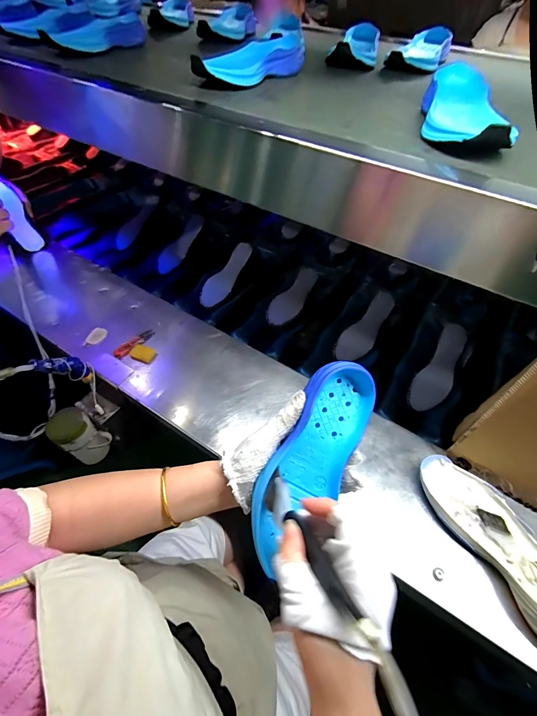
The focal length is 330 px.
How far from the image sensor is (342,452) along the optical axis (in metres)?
0.36

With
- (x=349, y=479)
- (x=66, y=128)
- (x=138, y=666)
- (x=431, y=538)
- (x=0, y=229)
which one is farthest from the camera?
(x=0, y=229)

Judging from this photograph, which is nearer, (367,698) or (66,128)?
(367,698)

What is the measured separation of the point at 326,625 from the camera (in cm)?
21.5

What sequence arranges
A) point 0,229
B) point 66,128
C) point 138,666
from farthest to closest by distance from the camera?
point 0,229, point 66,128, point 138,666

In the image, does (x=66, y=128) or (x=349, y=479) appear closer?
(x=349, y=479)

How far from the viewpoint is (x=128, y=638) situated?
8.36 inches

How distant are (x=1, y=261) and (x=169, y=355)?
61.4 cm

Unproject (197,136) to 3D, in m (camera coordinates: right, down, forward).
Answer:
(-0.101, -0.316, 0.464)

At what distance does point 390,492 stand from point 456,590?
0.494 ft

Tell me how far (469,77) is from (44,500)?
76.9cm

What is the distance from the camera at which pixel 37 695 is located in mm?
170

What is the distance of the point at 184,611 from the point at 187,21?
1.39 metres

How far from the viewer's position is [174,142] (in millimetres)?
496

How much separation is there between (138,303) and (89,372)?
0.727 ft

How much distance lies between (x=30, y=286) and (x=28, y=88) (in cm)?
43.5

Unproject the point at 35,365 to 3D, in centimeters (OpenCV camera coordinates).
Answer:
(-39.8, 1.3, 55.8)

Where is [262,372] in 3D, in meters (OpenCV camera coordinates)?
(-0.012, 0.031, 0.708)

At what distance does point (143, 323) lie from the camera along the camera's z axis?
771mm

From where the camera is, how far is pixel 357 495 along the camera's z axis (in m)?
0.54

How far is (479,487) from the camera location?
1.787 ft

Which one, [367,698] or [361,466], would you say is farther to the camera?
[361,466]

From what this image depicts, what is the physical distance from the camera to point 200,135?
1.513 ft
